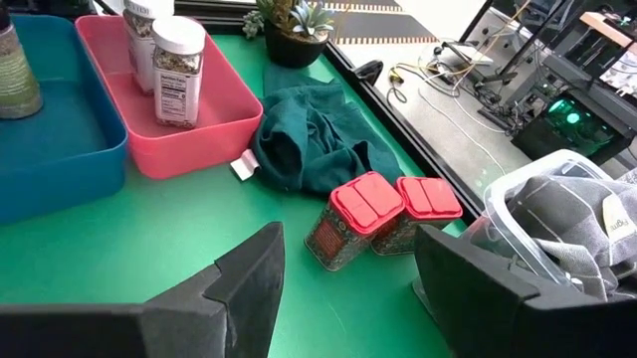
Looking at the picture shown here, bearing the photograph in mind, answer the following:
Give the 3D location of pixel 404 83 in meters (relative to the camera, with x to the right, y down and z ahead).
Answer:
(0.628, -0.749, 2.482)

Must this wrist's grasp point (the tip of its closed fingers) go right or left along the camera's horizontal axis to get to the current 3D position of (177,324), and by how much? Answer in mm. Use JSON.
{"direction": "left", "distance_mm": 30}

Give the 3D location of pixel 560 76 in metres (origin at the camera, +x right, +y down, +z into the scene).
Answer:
(1.737, -0.762, 2.333)

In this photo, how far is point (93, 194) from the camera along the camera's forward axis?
27.7 cm

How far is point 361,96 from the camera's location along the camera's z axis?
1.735 feet

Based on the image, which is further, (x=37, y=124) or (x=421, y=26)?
(x=421, y=26)

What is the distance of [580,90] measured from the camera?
219.4cm

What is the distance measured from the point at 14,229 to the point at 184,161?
13.7cm

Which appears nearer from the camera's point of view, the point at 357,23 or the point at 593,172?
the point at 593,172

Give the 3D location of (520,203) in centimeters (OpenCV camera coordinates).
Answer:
(14.7, 1.7, 23.9)

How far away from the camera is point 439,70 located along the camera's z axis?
2786mm

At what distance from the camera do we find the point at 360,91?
0.530m

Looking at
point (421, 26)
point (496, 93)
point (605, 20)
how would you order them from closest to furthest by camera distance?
1. point (605, 20)
2. point (496, 93)
3. point (421, 26)

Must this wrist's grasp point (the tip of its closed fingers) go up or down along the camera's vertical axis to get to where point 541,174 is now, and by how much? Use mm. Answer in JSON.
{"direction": "up", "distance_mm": 23}

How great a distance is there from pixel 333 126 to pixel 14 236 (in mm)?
321

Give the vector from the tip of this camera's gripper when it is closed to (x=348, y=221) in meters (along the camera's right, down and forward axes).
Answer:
(0.011, 0.015, 0.156)

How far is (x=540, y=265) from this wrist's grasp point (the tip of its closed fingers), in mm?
165

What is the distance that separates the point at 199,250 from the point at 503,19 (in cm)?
379.1

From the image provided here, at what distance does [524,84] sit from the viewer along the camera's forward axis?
265.0 cm

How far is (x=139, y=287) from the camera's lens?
0.255 m

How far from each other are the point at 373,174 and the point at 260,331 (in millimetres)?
240

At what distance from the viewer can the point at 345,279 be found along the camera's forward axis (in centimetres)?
32.1

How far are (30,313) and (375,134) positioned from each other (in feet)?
1.344

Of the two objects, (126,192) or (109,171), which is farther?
(126,192)

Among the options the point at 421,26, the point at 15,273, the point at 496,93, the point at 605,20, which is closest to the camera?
the point at 15,273

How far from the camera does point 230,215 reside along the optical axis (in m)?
0.322

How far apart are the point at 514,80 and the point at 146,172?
3432 mm
